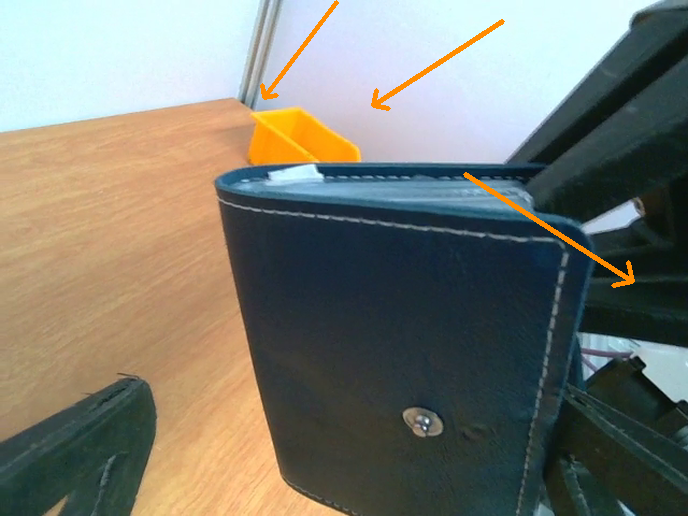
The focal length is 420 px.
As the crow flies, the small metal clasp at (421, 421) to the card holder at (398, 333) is 2.1 centimeters.
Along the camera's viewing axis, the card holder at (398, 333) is 8.2 centimeters out.
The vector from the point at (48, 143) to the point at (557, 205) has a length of 64.6 centimeters.
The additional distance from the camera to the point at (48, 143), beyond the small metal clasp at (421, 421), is 46.0 centimeters.
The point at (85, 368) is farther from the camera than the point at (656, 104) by 28.0 centimeters.
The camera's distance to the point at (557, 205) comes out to 8.1 centimeters.
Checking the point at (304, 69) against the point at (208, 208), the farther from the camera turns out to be the point at (304, 69).
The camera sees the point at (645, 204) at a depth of 11.0 centimeters.
